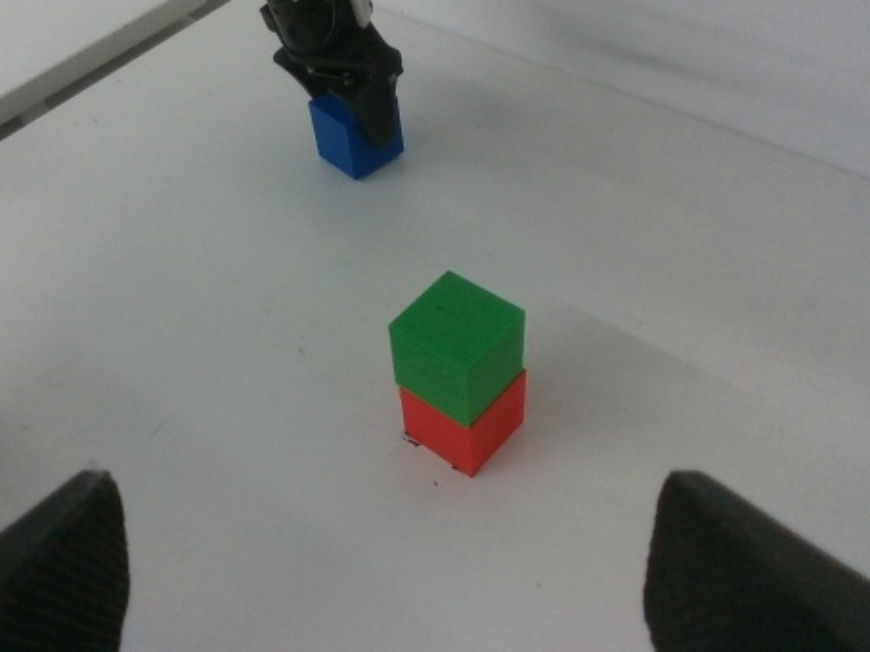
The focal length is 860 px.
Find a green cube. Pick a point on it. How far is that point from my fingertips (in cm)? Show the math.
Where the fingertips would meet: at (380, 545), depth ≈ 11.9 cm
Green cube: at (457, 333), depth ≈ 43.0 cm
Ahead = object depth - fingertip depth = 43.0 - 11.9 = 31.1 cm
Right of the fingertips ≈ 5.8 cm
Down from the fingertips ≈ -2.1 cm
Distance = sqrt(ahead^2 + right^2 + down^2) = sqrt(31.1^2 + 5.8^2 + (-2.1)^2) = 31.7 cm
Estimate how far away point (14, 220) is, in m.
0.69
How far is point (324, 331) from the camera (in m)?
0.57
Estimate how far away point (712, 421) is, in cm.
49.6
